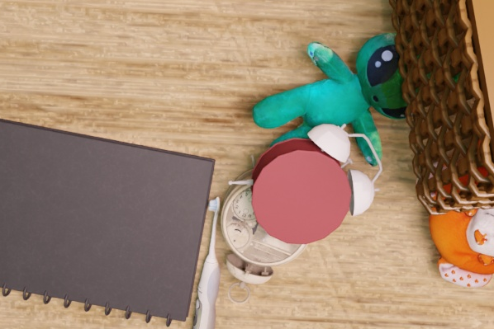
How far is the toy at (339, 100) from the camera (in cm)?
68.2
